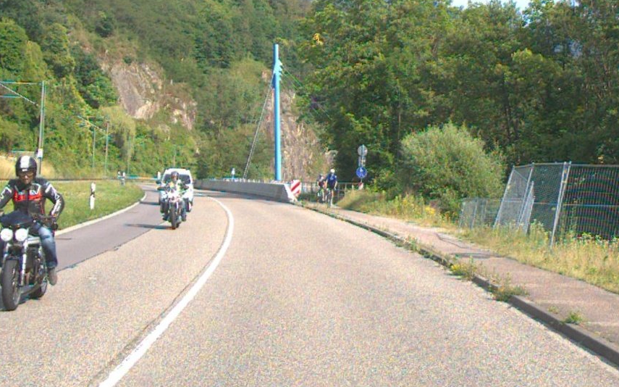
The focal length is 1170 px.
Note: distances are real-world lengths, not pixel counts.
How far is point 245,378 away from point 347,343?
80.7 inches

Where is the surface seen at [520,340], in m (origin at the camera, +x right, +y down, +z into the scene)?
(2.07, 1.37, 11.41)

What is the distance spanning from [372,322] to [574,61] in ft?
184

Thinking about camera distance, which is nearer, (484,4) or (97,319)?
(97,319)

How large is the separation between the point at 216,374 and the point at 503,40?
61407mm

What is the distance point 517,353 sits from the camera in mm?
10473

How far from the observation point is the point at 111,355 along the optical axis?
402 inches

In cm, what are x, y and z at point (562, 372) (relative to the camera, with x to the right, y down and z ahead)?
(204, 137, 936)

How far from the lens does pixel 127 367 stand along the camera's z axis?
9.52 metres

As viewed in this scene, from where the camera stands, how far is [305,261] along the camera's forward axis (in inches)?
847

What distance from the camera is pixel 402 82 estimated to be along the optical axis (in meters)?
69.9

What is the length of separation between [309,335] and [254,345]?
0.97 metres

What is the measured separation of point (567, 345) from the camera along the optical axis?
11.0 metres

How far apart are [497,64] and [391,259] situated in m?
48.5

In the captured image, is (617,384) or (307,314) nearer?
(617,384)

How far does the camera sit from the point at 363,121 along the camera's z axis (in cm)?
6963

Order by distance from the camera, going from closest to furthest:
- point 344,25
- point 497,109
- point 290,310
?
point 290,310 → point 497,109 → point 344,25

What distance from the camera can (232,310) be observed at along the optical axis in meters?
13.7

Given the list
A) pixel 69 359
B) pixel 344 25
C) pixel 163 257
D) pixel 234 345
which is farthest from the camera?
pixel 344 25

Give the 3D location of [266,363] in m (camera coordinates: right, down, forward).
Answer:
(-0.36, 1.36, 9.87)

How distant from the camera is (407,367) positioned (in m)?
9.67

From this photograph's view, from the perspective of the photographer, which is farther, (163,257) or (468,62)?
(468,62)

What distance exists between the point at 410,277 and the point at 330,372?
30.7ft
